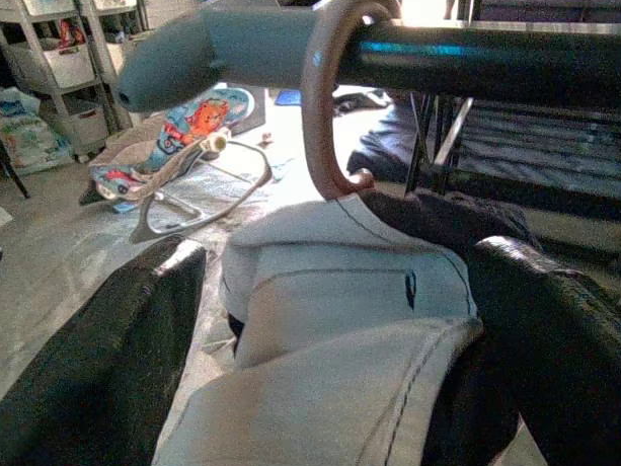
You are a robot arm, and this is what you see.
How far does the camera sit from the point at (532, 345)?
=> Close to 7.8 cm.
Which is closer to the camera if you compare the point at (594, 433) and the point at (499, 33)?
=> The point at (594, 433) sits closer.
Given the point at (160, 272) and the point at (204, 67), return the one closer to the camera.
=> The nearer one is the point at (160, 272).
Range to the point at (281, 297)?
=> I'd estimate 13.2 cm.
